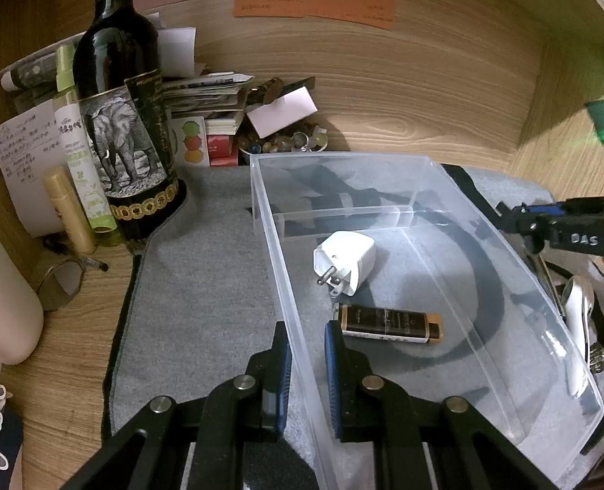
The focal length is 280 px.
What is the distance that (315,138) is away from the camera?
1.023 ft

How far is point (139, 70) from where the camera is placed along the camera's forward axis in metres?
0.138

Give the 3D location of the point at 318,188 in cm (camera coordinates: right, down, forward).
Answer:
(1.4, -4.7, 22.4)

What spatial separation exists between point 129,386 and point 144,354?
2.6 centimetres

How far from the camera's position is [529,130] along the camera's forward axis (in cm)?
36.1

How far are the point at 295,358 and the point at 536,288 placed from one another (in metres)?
0.158

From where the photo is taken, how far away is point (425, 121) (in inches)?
14.69

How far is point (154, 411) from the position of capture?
5.9cm

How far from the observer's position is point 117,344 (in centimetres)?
16.2

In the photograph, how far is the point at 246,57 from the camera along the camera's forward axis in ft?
0.935

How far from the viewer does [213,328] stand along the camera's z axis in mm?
177

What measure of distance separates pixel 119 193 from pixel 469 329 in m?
0.298

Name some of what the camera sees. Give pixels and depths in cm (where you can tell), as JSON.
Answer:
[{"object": "clear plastic bin", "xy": [466, 222]}, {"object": "green spray bottle", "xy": [81, 160]}, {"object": "wine bottle", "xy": [126, 142], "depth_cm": 15.7}, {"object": "white plug adapter", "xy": [345, 262], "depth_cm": 18.2}, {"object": "brown-and-black lighter", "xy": [390, 325], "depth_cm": 17.1}]

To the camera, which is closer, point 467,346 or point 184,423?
point 184,423

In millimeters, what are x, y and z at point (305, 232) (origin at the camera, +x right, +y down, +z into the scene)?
(3, -12, 247)

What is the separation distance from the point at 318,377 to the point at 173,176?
195mm

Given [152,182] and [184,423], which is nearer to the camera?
[184,423]

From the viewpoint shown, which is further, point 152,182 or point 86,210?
point 86,210
